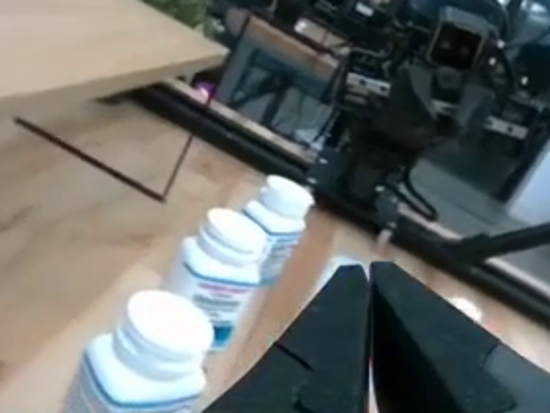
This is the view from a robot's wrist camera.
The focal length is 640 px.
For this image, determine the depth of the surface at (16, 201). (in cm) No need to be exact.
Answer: The surface at (16, 201) sits about 46 centimeters away.
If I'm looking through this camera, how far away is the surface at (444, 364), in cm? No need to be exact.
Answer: The depth is 7 centimeters.
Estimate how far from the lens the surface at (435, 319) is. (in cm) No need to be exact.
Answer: That's 8 centimeters.
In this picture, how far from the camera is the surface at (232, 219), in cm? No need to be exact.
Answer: Somewhere near 39 centimeters.
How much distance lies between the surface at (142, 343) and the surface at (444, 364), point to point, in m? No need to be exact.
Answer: ~0.21 meters
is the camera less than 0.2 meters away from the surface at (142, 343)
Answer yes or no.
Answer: No.
